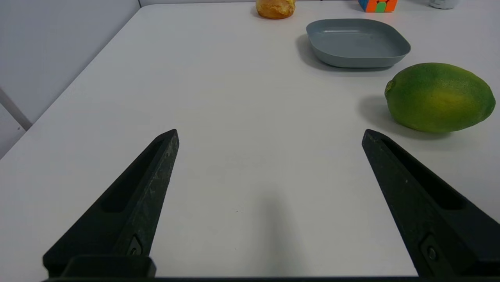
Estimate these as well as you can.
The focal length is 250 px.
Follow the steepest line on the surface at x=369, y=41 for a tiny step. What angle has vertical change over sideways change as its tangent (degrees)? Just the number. 6
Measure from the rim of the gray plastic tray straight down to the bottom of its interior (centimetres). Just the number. 2.1
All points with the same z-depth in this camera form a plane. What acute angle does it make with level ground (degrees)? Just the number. 45
